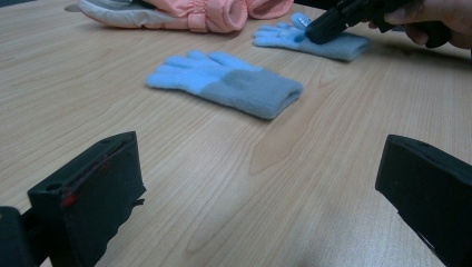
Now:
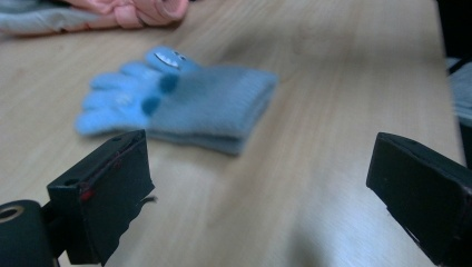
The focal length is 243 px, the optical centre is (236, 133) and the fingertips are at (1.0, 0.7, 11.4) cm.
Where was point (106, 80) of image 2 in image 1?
[174, 60]
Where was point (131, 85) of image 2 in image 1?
[195, 65]
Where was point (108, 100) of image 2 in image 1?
[174, 71]
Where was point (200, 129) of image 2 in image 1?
[237, 105]
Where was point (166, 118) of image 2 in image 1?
[214, 91]
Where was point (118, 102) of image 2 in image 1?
[181, 74]
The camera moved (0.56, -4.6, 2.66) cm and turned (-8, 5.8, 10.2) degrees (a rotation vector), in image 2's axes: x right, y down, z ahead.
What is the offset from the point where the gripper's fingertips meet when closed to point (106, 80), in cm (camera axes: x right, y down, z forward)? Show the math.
Same point in image 1: (174, 60)
Lens distortion: small
Corrected for the turn = (174, 60) rotated by (8, -5.8, -10.2) degrees = (127, 34)
Disparity in y = 34 - 80 = -46 px
Pixels from centre = 34 - 133 = -99 px
Depth = (focal length * move down - pixels from centre * move ahead) / disparity = (243 * (-4.6) - (-99) * 2.66) / (-46) = (-1117.8 - (-263.34)) / (-46) = -854.46 / (-46) = 18.6 cm
Right of the camera = (x - centre x) * depth / focal length = (106 - 236) * 18.6 / 243 = -10.0 cm
Down from the camera = (y - centre y) * depth / focal length = (80 - 133) * 18.6 / 243 = -4.1 cm
Offset = (right, down, depth) - fingertips = (-10.0, -4.1, 18.6) - (1.0, 0.7, 11.4) = (-11.0, -4.8, 7.2) cm
Is that point where the fingertips would close? no
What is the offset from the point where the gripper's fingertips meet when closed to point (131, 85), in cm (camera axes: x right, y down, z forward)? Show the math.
Same point in image 1: (195, 65)
Lens distortion: small
Corrected for the turn = (195, 65) rotated by (8, -5.8, -10.2) degrees = (151, 36)
Disparity in y = 36 - 85 = -49 px
Pixels from centre = 36 - 133 = -97 px
Depth = (focal length * move down - pixels from centre * move ahead) / disparity = (243 * (-4.6) - (-97) * 2.66) / (-49) = (-1117.8 - (-258.02)) / (-49) = -859.78 / (-49) = 17.5 cm
Right of the camera = (x - centre x) * depth / focal length = (131 - 236) * 17.5 / 243 = -7.6 cm
Down from the camera = (y - centre y) * depth / focal length = (85 - 133) * 17.5 / 243 = -3.5 cm
Offset = (right, down, depth) - fingertips = (-7.6, -3.5, 17.5) - (1.0, 0.7, 11.4) = (-8.6, -4.2, 6.1) cm
Is that point where the fingertips would close? no
